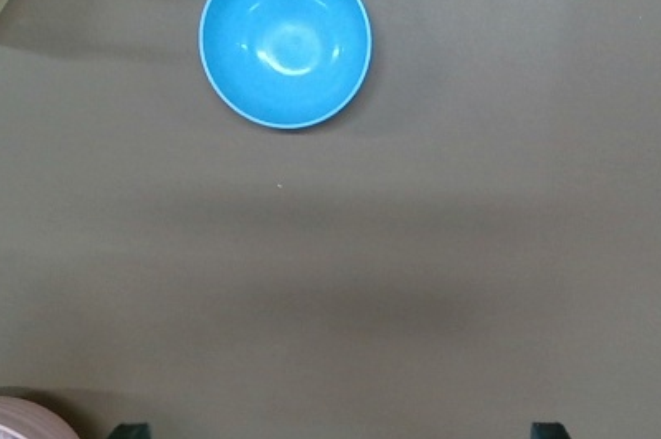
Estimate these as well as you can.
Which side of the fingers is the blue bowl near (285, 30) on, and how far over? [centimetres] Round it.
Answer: Best guess: 7 cm to the left.
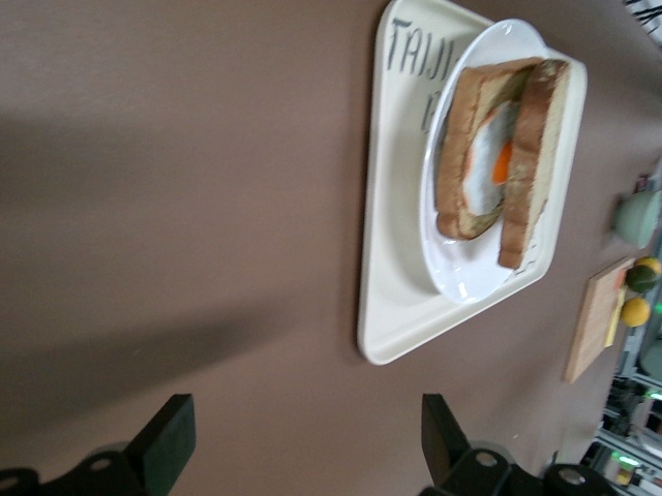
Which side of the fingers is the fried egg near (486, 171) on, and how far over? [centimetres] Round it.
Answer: Best guess: 13 cm to the right.
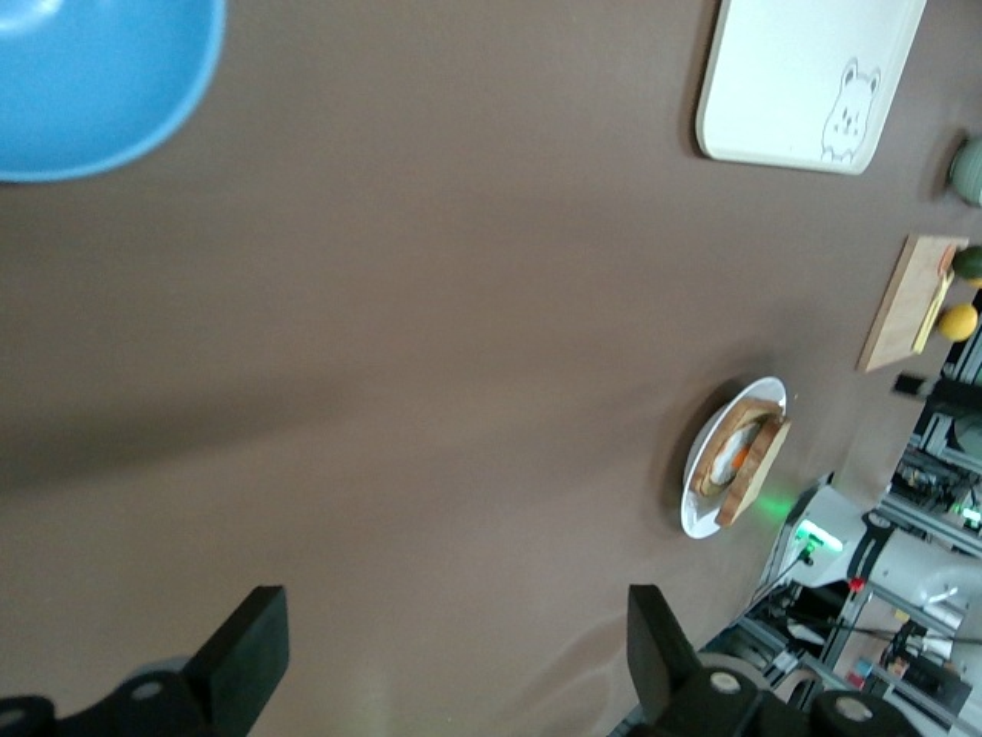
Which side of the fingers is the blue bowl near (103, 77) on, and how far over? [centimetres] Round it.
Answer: Best guess: 14 cm to the left.
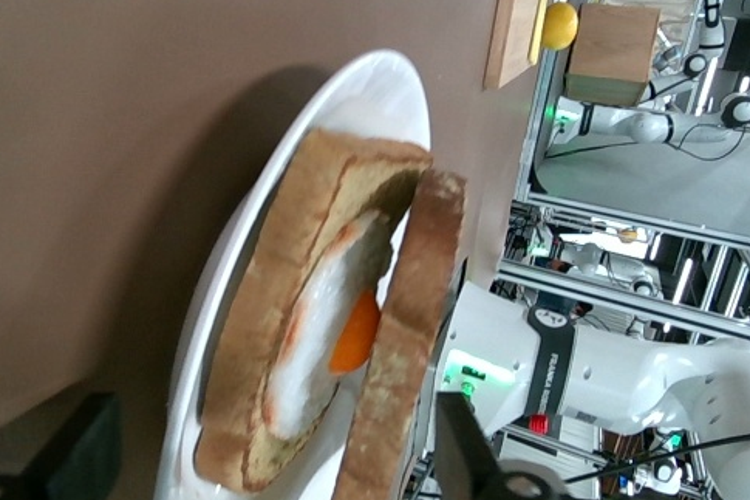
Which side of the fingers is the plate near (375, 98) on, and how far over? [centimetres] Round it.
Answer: Best guess: 3 cm to the right.
